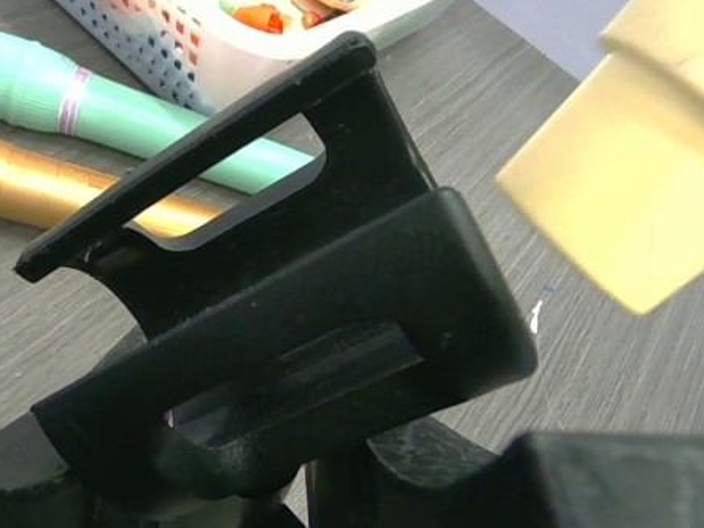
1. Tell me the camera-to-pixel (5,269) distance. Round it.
approx. 30 cm
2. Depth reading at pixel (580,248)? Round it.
approx. 8 cm
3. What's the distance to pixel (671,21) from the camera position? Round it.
approx. 7 cm
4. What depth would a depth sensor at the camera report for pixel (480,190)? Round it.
approx. 49 cm
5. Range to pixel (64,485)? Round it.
approx. 6 cm
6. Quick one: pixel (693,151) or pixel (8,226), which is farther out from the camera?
pixel (8,226)
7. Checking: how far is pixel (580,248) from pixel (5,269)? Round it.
approx. 29 cm
